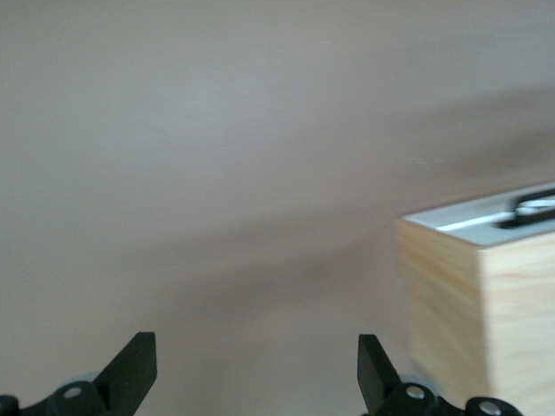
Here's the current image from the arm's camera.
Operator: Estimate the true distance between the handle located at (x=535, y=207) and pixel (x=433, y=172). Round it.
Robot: Around 0.15 m.
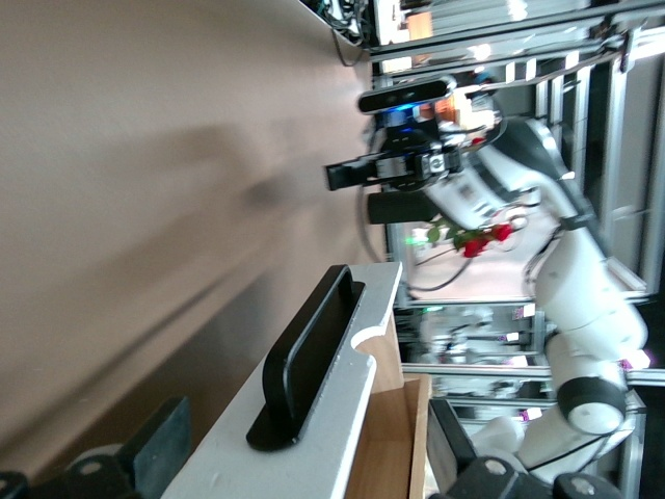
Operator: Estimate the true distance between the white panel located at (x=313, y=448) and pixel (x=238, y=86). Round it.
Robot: Around 0.44 m.
